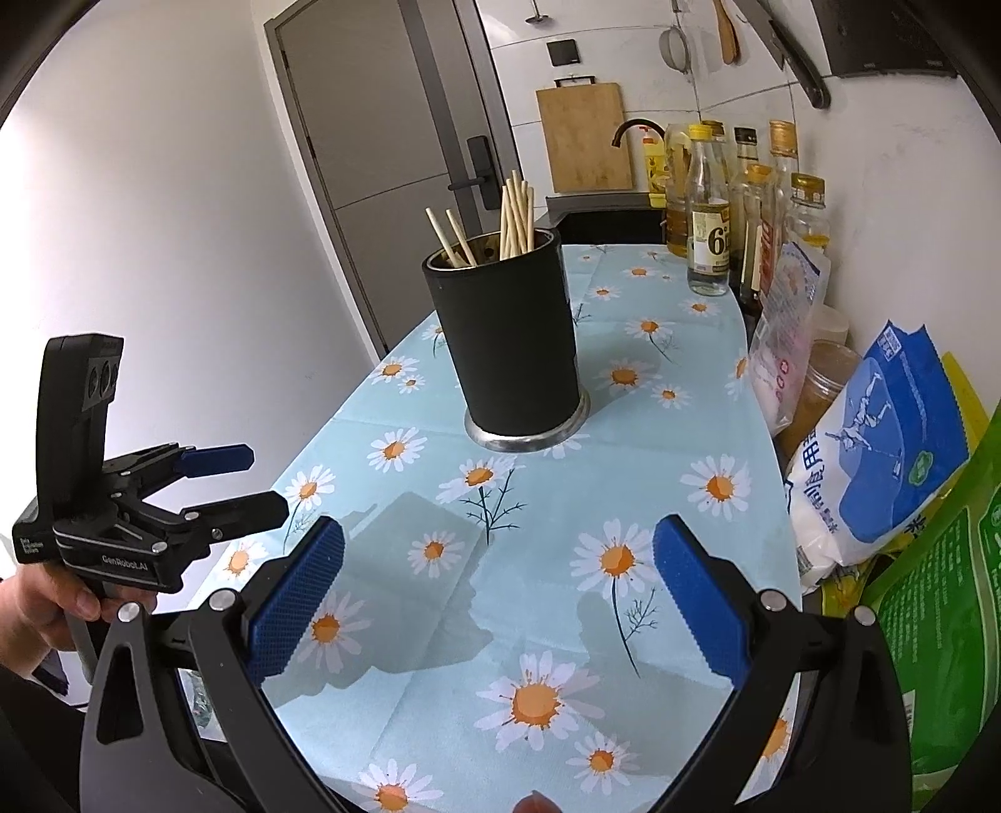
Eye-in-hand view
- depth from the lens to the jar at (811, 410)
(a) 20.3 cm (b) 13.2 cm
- a
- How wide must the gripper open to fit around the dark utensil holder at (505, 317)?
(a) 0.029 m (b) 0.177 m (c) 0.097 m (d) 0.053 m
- c
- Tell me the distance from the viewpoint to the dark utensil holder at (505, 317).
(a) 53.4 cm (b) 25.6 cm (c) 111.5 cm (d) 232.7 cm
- b
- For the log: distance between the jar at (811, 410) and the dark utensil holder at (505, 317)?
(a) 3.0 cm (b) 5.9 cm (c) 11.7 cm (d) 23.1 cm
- d
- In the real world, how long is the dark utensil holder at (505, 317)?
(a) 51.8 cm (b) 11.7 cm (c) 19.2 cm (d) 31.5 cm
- c
